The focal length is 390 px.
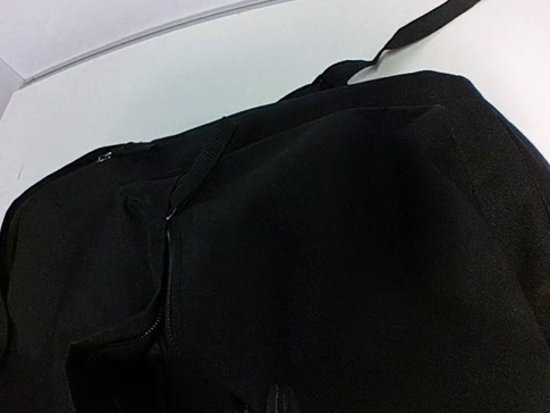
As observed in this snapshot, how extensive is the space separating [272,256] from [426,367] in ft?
0.273

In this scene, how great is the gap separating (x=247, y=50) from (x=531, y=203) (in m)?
0.328

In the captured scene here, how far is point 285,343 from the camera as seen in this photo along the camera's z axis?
0.165 metres

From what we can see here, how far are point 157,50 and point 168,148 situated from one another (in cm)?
29.6

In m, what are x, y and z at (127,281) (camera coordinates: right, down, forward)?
(-0.085, 0.044, 0.213)

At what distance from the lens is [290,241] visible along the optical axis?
17.8 cm

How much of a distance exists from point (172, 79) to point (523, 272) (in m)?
0.398

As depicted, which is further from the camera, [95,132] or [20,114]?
[20,114]

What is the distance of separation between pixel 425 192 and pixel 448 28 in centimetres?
24.2

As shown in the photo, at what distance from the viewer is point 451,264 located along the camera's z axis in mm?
160

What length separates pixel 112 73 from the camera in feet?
1.583

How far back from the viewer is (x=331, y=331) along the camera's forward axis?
0.533ft

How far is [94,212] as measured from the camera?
0.241 m

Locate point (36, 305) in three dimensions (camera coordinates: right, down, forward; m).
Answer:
(-0.172, 0.072, 0.241)

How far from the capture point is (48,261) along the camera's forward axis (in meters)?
0.243

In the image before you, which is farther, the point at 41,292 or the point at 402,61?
the point at 402,61

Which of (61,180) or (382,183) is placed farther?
(61,180)

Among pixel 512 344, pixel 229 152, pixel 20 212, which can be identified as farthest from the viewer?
pixel 20 212

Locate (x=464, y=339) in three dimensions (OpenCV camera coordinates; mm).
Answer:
(80, 56, 146)

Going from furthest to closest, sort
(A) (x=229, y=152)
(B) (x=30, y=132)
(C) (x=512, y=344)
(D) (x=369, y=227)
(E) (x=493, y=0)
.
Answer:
(B) (x=30, y=132), (E) (x=493, y=0), (A) (x=229, y=152), (D) (x=369, y=227), (C) (x=512, y=344)

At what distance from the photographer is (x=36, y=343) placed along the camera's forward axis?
0.236 meters

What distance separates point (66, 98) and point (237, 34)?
27.9 cm

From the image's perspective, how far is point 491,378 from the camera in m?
0.135
